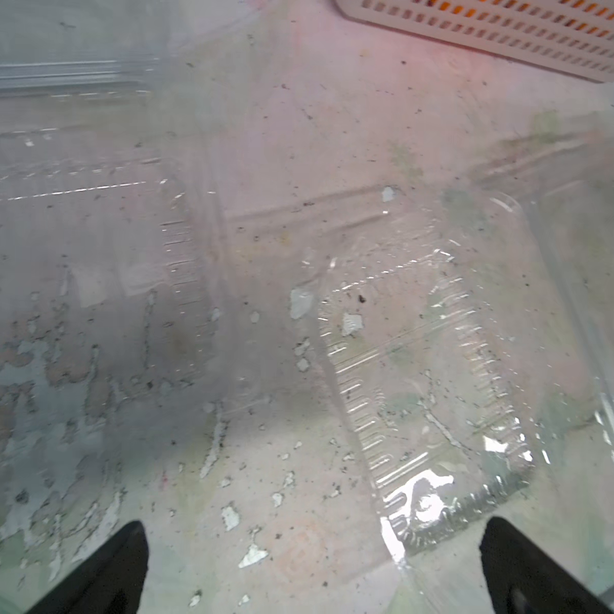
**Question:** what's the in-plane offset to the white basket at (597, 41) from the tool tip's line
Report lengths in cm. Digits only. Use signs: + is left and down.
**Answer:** [-22.6, -15.5]

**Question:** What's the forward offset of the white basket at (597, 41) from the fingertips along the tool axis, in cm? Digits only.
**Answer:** 28.0

